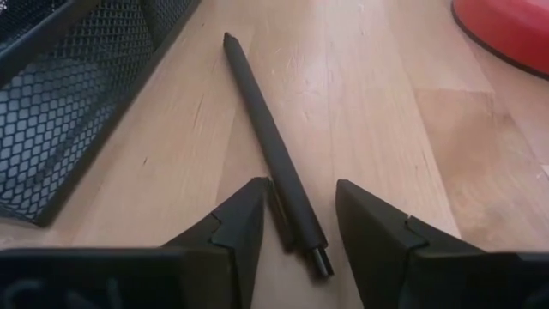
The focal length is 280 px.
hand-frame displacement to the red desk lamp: 12.2 centimetres right; 7.0 centimetres up; 7.8 centimetres forward
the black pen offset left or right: 0.3 centimetres left
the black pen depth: 9.2 centimetres
